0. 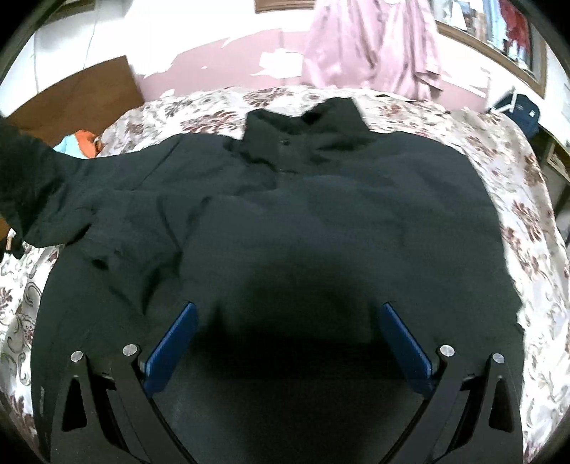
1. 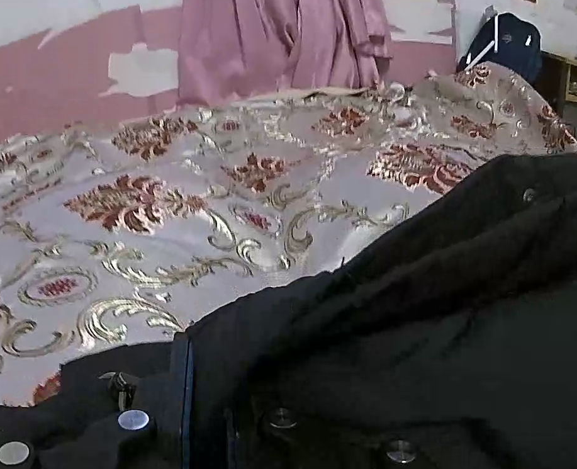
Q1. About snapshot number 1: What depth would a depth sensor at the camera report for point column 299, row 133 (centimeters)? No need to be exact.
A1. Approximately 87 cm

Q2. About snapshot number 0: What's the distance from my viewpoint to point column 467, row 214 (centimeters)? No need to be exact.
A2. Approximately 13 cm

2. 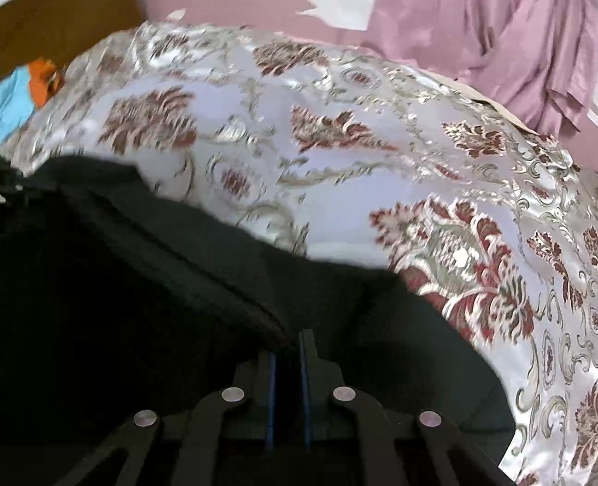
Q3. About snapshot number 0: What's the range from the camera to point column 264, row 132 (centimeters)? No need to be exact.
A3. Approximately 31 cm

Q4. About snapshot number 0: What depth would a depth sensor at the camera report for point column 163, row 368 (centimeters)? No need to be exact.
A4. Approximately 7 cm

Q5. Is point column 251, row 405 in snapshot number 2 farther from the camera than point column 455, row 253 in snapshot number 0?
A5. No

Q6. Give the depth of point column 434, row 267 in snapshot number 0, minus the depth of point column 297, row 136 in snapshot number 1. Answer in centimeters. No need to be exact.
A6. -74 cm

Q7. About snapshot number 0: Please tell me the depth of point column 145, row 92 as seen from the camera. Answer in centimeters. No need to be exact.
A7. Approximately 100 cm

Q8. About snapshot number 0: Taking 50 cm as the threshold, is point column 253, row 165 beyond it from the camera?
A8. No

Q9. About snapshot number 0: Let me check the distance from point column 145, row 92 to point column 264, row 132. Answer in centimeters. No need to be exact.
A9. Approximately 142 cm

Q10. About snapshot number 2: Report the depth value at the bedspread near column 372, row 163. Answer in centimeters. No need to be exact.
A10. Approximately 31 cm

